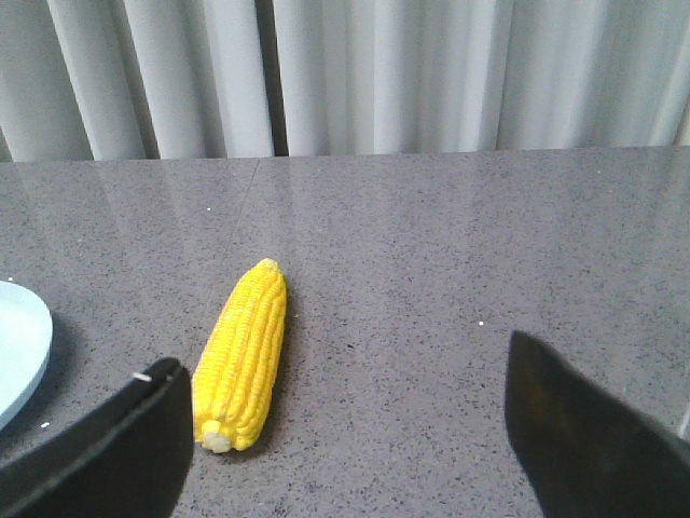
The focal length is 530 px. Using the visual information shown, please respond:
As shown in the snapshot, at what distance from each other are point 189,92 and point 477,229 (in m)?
0.410

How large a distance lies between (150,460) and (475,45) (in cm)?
64.0

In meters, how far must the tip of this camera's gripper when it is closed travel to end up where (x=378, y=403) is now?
0.257

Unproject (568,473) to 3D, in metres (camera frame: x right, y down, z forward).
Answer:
(0.038, 0.038, 0.090)

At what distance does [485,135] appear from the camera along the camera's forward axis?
2.304 ft

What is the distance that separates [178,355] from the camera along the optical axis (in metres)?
0.405

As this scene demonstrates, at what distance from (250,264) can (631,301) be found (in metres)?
0.332

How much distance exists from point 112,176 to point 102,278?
0.232m

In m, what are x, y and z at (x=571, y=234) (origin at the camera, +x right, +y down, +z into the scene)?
(0.228, -0.012, 0.528)

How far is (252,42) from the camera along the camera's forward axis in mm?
645

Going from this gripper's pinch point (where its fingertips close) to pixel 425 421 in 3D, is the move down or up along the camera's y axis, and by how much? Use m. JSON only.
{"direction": "down", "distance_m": 0.082}

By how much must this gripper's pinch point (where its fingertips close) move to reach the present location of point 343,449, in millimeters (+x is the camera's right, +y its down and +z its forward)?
(-2, 95, 216)

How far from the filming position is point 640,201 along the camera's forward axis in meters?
0.579

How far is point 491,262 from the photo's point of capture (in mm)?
492

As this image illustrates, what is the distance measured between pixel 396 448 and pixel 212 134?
52.9 centimetres

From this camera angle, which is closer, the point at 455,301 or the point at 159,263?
the point at 455,301

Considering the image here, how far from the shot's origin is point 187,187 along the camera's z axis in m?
0.645

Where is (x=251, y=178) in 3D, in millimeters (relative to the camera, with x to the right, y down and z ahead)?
(-112, -85, 662)

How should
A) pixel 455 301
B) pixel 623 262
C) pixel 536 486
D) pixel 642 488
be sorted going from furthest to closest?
pixel 623 262 > pixel 455 301 > pixel 536 486 > pixel 642 488

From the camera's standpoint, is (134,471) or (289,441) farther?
(289,441)

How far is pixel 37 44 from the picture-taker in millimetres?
661

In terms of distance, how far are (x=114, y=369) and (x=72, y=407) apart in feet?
0.124

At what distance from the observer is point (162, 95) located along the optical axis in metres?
0.678

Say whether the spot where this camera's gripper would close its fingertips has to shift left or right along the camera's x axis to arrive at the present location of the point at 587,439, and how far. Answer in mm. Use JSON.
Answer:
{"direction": "right", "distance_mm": 35}

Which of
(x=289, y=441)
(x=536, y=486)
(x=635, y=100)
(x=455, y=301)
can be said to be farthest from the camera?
(x=635, y=100)

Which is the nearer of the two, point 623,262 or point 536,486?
point 536,486

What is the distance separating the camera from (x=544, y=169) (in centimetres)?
65.2
